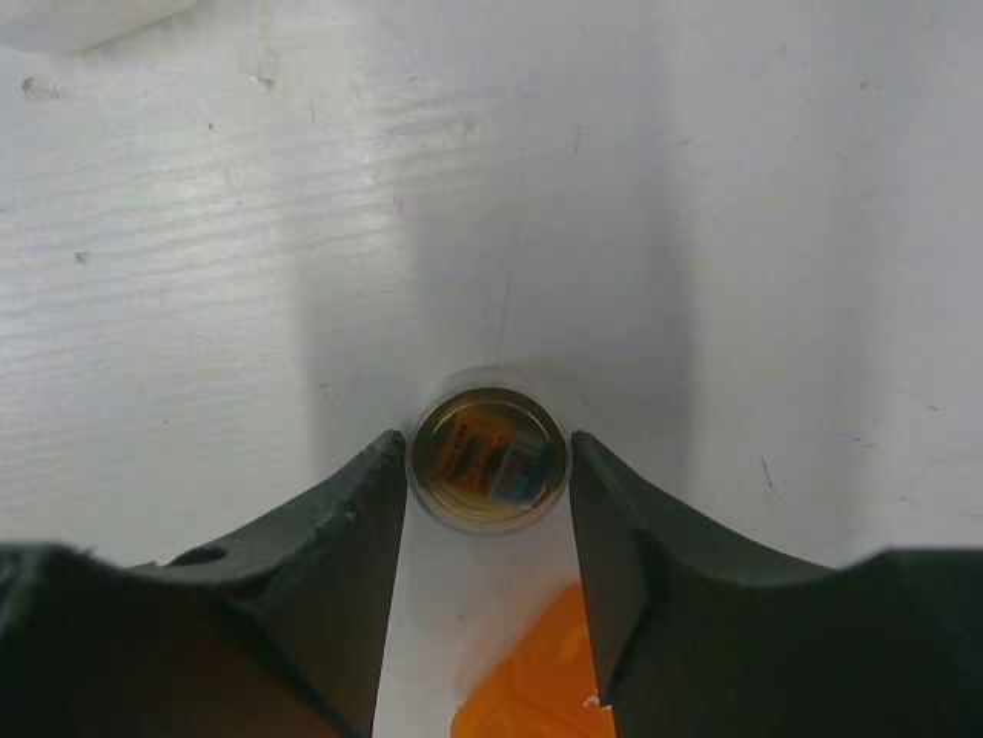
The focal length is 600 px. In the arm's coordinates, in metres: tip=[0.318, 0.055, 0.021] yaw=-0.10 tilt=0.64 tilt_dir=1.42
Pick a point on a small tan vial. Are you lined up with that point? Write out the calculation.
Small tan vial: at (489, 449)
Spot straight below the gripper: (488, 444)
Error right in the picture ≈ 0.000 m
Error up in the picture ≈ 0.003 m
Picture right, in the arm's axes = (cos(yaw), sin(yaw)) = (cos(-0.10), sin(-0.10)) = (0.995, -0.100)
Picture up, in the arm's axes = (-sin(yaw), cos(yaw)) = (0.100, 0.995)
Move = error right × picture right + error up × picture up = 0.000 × (0.995, -0.100) + 0.003 × (0.100, 0.995) = (0.000, 0.003) m
Target = tip + move = (0.318, 0.055) + (0.000, 0.003) = (0.318, 0.058) m
Length of the move = √(0.000² + 0.003²) = 0.003 m
Lined up (within 0.02 m)? 0.003 < 0.02, so yes
